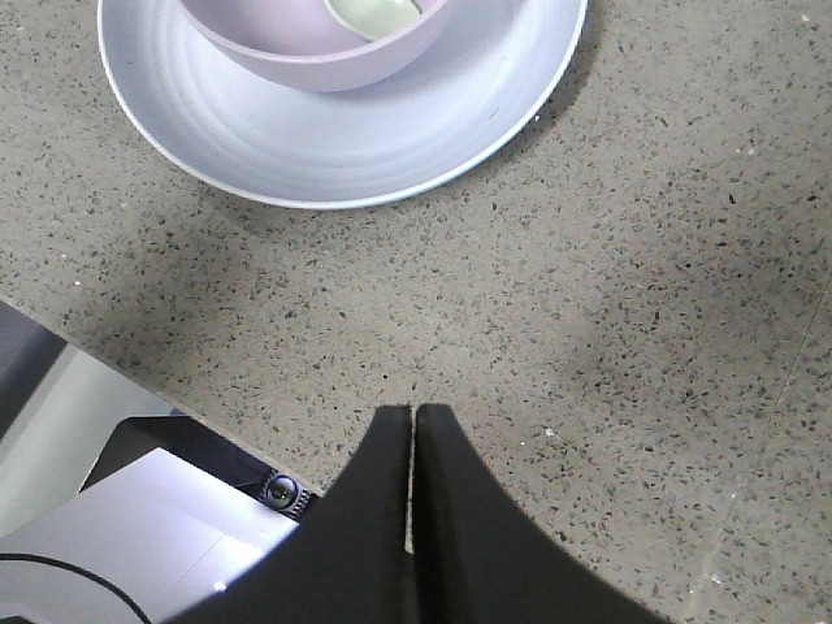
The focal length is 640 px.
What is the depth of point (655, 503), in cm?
24.5
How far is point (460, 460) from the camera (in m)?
0.094
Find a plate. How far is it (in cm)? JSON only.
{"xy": [341, 146], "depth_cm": 29.0}
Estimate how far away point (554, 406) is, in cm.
25.7
